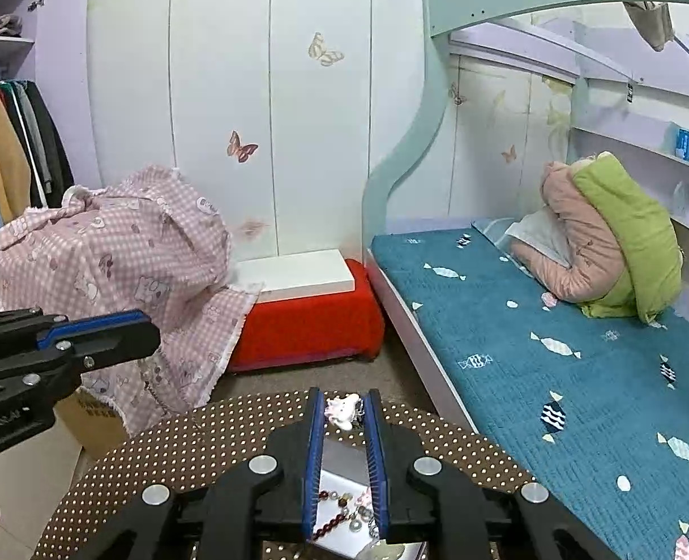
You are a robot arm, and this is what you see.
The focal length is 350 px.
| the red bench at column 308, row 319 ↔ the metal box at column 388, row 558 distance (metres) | 1.082 |
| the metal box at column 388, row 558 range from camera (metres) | 0.221 |
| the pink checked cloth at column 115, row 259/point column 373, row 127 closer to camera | pink checked cloth at column 115, row 259 |
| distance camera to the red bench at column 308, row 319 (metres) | 1.287 |
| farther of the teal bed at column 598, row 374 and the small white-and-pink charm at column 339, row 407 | teal bed |
